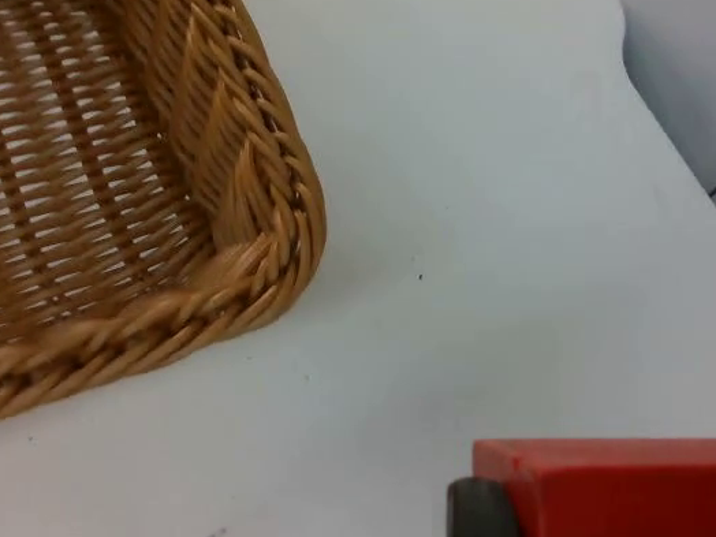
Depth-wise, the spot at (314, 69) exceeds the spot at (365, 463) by 3.0 inches.
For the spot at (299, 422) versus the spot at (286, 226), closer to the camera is the spot at (286, 226).
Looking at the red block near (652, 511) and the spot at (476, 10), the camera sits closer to the red block near (652, 511).
